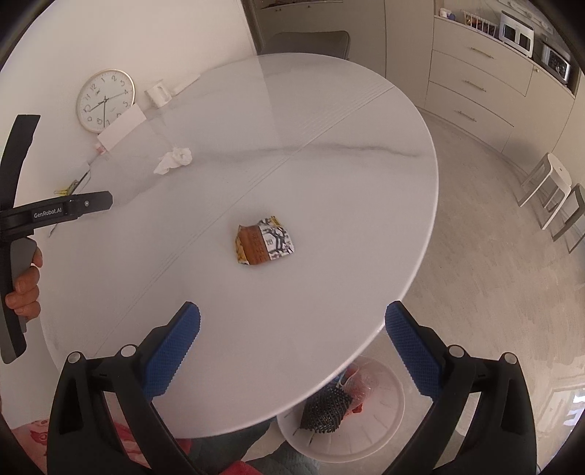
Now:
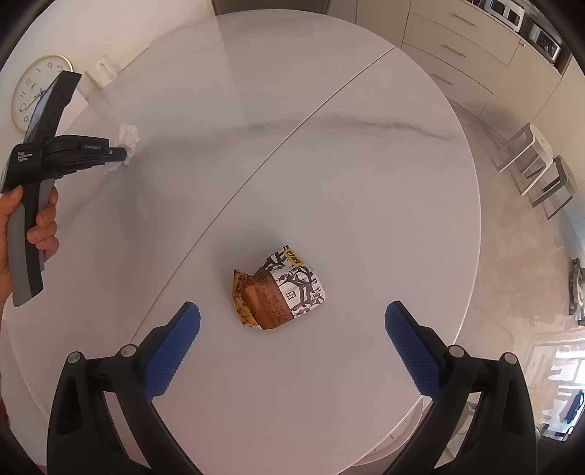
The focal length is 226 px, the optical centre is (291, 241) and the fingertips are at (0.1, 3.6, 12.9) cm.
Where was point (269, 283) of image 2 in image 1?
[257, 231]
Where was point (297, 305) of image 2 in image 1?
[273, 250]
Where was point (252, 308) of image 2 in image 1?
[244, 246]
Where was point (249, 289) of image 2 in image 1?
[244, 232]
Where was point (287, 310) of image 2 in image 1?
[266, 252]
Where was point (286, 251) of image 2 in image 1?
[272, 218]
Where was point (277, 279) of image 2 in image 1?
[262, 230]
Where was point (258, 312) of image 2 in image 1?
[247, 250]
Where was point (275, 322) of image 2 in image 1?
[258, 260]
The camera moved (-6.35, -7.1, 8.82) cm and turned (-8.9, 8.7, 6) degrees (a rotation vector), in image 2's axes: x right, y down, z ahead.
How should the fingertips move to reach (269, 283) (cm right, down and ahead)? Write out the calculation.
Match in image 1: (257, 231)
Lens distortion: small
Corrected for the turn = (257, 231) rotated by (8.9, -8.7, -6) degrees = (217, 200)
Parallax in y = 200 − 283 = -83 px
Pixels from centre = 200 − 241 = -41 px
Depth = (focal length × move down − pixels from centre × move ahead) ÷ parallax = (226 × (-7.1) − (-41) × 8.82) ÷ (-83) = (-1604.6 − (-361.62)) ÷ (-83) = -1242.98 ÷ (-83) = 15.0 cm
Right of the camera = (x − centre x) × depth ÷ focal length = (269 − 291) × 15.0 ÷ 226 = -1.5 cm
Down from the camera = (y − centre y) × depth ÷ focal length = (283 − 241) × 15.0 ÷ 226 = 2.8 cm
Offset = (right, down, depth) − fingertips = (-1.5, 2.8, 15.0) − (0.1, 3.6, 12.9) = (-1.6, -0.8, 2.1) cm
Would closing now pinch that exact spot? no
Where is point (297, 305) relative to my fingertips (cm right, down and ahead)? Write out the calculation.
Match in image 1: (273, 250)
Lens distortion: small
Corrected for the turn = (273, 250) rotated by (8.9, -8.7, -6) degrees = (237, 218)
Parallax in y = 218 − 305 = -87 px
Pixels from centre = 218 − 241 = -23 px
Depth = (focal length × move down − pixels from centre × move ahead) ÷ parallax = (226 × (-7.1) − (-23) × 8.82) ÷ (-87) = (-1604.6 − (-202.86)) ÷ (-87) = -1401.74 ÷ (-87) = 16.1 cm
Right of the camera = (x − centre x) × depth ÷ focal length = (297 − 291) × 16.1 ÷ 226 = 0.4 cm
Down from the camera = (y − centre y) × depth ÷ focal length = (305 − 241) × 16.1 ÷ 226 = 4.6 cm
Offset = (right, down, depth) − fingertips = (0.4, 4.6, 16.1) − (0.1, 3.6, 12.9) = (0.3, 1.0, 3.2) cm
Would closing now pinch that exact spot? no
